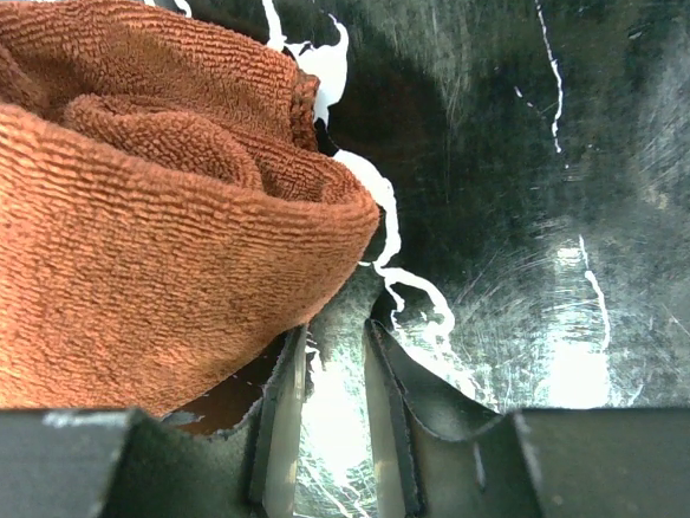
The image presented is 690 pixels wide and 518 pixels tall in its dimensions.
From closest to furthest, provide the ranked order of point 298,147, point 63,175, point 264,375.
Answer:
point 63,175
point 264,375
point 298,147

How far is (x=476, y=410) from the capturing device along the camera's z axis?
7.7 centimetres

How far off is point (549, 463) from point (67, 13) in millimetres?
109

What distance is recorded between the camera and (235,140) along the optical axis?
0.345ft

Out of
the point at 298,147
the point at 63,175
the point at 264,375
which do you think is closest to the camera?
the point at 63,175

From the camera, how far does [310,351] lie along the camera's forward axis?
0.168 meters

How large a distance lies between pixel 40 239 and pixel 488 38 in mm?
94

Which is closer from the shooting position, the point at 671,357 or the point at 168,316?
the point at 168,316

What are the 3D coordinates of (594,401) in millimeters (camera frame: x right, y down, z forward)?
(74, 42, 137)

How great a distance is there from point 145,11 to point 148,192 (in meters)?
0.051

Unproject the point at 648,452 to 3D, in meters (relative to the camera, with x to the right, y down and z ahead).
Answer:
(0.021, 0.013, 0.032)

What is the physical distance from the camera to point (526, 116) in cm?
10.5

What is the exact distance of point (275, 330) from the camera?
0.108 metres

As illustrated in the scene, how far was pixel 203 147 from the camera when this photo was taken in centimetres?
9.4

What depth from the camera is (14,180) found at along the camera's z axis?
0.068 metres

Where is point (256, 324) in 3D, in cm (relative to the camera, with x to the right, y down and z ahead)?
(-1.9, 1.4, 10.1)

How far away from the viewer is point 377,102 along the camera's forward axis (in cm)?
11.4

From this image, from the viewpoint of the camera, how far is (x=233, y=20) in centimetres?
11.6

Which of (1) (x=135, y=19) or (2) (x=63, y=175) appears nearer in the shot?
(2) (x=63, y=175)

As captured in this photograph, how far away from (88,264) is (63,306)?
0.41 inches

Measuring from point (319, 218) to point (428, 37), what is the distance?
4.9 centimetres

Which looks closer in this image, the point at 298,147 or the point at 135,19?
the point at 135,19

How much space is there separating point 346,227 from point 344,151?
3.4 cm
